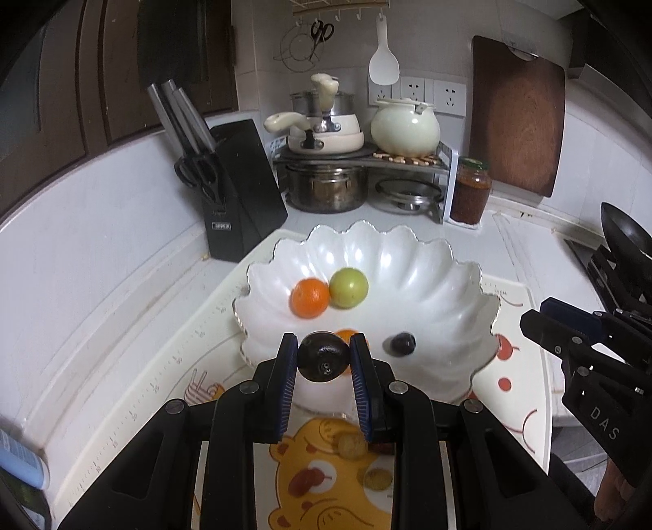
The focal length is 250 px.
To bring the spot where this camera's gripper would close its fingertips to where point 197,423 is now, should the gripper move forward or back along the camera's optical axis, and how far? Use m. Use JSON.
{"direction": "back", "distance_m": 0.071}

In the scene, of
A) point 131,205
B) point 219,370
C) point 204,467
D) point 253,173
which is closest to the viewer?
point 204,467

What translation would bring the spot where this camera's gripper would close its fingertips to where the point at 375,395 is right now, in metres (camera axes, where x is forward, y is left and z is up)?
(-0.059, -0.017, -0.003)

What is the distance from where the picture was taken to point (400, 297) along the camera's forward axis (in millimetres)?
328

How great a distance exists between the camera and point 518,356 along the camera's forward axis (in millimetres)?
237

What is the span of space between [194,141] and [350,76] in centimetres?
48.2

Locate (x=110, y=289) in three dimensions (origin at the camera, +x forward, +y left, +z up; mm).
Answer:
(279, 323, -19)

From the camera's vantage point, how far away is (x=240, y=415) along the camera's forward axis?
0.061m

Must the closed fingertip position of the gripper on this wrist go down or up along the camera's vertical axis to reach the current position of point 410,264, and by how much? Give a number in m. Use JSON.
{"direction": "up", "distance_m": 0.053}

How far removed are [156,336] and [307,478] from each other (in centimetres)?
27.6

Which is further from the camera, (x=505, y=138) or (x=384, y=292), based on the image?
(x=505, y=138)

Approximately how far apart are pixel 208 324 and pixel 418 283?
297mm

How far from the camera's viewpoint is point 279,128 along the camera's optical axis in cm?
33.4

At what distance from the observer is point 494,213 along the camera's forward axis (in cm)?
56.5

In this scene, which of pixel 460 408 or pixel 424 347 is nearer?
pixel 460 408

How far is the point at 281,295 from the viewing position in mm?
311

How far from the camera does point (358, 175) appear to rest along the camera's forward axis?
1.708 ft

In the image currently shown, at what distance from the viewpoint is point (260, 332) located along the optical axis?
250 mm

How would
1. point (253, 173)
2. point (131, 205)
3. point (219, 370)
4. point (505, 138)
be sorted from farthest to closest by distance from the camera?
point (505, 138) → point (253, 173) → point (131, 205) → point (219, 370)

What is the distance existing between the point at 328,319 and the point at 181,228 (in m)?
0.315

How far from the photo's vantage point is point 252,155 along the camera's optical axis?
0.362 m

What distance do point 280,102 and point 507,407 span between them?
763mm

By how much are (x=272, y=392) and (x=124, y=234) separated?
371mm

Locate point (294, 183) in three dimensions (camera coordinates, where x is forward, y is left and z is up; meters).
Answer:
(0.542, 0.066, 0.213)

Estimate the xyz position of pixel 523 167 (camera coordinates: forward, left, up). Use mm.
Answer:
(446, -518, 283)

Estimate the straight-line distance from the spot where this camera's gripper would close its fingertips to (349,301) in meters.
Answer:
0.169
